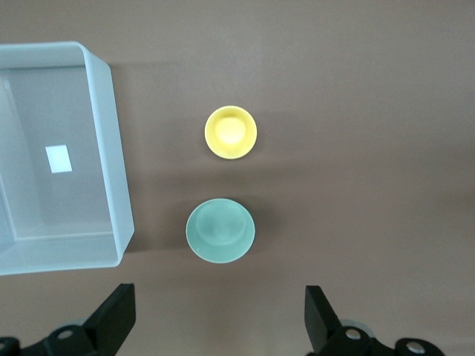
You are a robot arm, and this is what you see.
> Width of the yellow cup please.
8.4 centimetres
> Would you mind estimating how wide the pale green bowl is?
12.4 centimetres
> the depth at the yellow cup?
49.0 centimetres
